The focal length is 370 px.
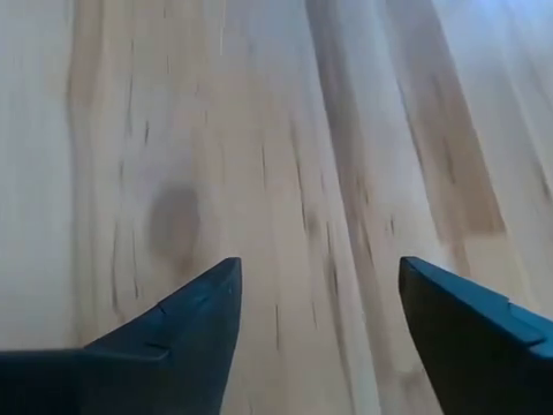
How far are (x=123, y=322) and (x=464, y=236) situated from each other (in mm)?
142

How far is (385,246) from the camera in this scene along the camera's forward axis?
0.490ft

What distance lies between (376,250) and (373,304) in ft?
0.07

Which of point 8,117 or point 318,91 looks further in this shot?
point 318,91

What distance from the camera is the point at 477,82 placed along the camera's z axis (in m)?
0.21

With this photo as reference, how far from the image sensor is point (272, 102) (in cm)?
15.5

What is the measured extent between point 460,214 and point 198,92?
126 millimetres

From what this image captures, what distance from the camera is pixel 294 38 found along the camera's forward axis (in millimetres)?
171

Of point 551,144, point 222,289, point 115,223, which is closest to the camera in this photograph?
point 222,289

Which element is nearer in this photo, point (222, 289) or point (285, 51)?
point (222, 289)

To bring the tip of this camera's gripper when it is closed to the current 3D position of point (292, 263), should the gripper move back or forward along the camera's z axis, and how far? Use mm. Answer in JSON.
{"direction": "forward", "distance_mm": 25}

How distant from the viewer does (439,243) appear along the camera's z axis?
159mm

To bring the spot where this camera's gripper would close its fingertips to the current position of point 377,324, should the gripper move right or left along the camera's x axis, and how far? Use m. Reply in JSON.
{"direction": "right", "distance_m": 0.023}

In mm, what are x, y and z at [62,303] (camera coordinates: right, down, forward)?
(-60, 27, 107)

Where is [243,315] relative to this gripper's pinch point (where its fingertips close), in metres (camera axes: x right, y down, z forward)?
(-0.025, 0.017, 0.014)

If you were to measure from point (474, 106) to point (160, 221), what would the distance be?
0.17 m

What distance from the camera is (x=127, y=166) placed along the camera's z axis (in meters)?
0.13

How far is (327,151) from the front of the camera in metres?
0.16

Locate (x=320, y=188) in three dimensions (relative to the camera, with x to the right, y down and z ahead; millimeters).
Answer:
(18, -8, 148)

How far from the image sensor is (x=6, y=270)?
10.6cm

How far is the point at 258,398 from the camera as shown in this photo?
0.12 meters

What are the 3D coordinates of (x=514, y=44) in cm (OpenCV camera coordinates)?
(15.3, -10.5, 23.3)

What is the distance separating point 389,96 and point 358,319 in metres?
0.11

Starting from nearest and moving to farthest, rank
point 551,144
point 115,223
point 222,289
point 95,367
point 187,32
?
point 95,367 → point 222,289 → point 115,223 → point 187,32 → point 551,144

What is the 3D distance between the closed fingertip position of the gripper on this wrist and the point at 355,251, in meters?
0.04

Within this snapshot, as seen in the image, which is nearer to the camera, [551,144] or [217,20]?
[217,20]

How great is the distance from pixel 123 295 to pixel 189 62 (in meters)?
0.09
